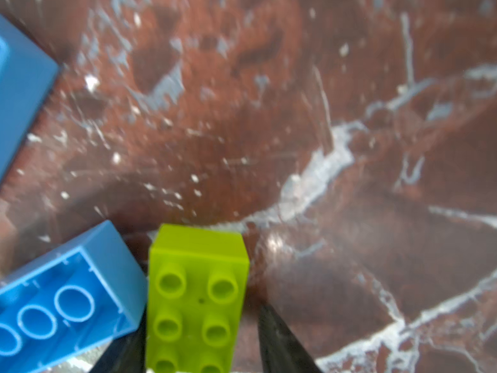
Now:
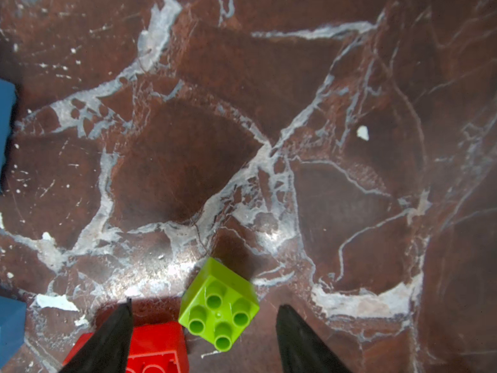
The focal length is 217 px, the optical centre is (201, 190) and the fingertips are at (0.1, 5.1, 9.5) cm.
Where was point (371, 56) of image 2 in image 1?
out of view
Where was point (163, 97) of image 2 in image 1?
[295, 253]
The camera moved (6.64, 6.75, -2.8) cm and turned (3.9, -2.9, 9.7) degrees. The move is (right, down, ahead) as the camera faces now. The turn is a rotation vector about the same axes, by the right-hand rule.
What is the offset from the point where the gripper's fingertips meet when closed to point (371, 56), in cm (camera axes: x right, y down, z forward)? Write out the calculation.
Same point in image 1: out of view, so can't triangulate
Estimated depth ≈ 10.5 cm
Right of the camera ≈ 8.2 cm
Down from the camera ≈ -6.1 cm
Offset = (right, down, depth) − fingertips = (8.2, -6.1, 10.5) − (0.1, 5.1, 9.5) = (8.1, -11.2, 1.0) cm
Between the fingers? no
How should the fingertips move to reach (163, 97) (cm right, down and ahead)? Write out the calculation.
Same point in image 1: (295, 253)
Lens distortion: small
With the camera's turn undone = (295, 253) rotated by (-3.9, 2.9, -9.7) degrees = (321, 252)
Parallax in x = 321 − 163 = 158 px
Pixels from centre = 321 − 201 = 120 px
Depth = (focal length × move right − pixels from centre × move ahead) ÷ parallax = (217 × 6.64 − 120 × (-2.8)) ÷ 158 = (1440.88 − (-336)) ÷ 158 = 1776.88 ÷ 158 = 11.2 cm
Right of the camera ≈ -2.0 cm
Down from the camera ≈ -4.5 cm
Offset = (right, down, depth) − fingertips = (-2.0, -4.5, 11.2) − (0.1, 5.1, 9.5) = (-2.1, -9.6, 1.7) cm
Between the fingers? no
